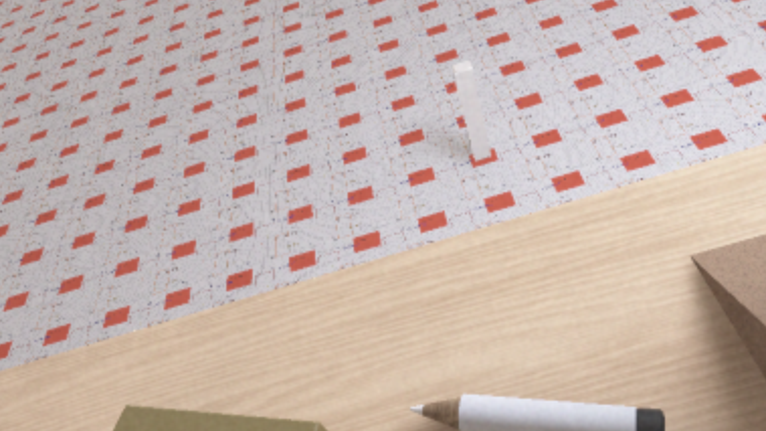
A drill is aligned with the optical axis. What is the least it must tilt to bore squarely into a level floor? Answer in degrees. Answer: 46 deg
